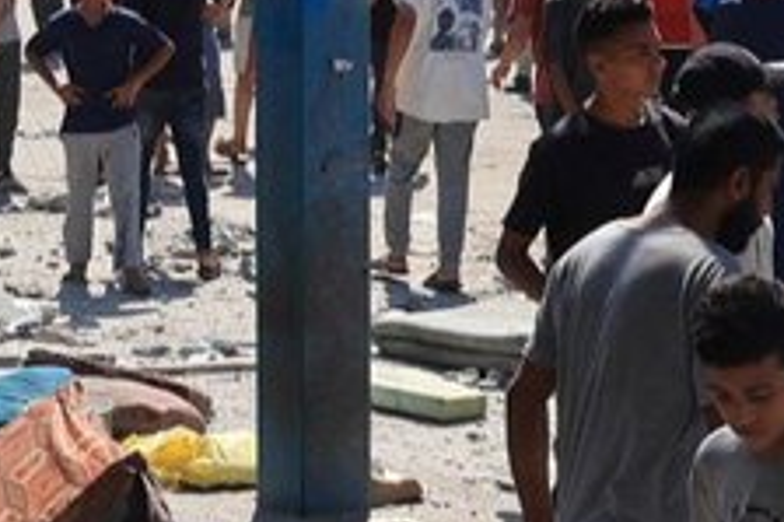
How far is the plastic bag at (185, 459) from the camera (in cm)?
824.2
